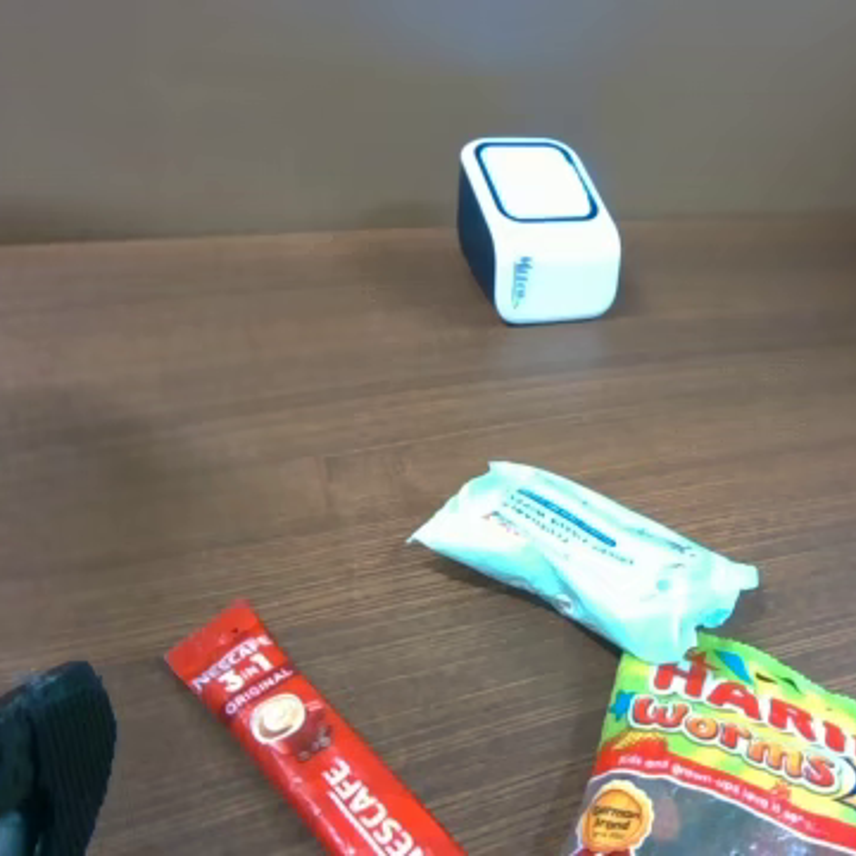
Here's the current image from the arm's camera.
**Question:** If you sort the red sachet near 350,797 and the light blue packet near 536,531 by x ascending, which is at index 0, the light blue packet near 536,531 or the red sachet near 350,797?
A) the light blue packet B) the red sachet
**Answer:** B

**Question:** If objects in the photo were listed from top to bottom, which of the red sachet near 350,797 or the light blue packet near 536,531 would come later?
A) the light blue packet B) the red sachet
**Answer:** B

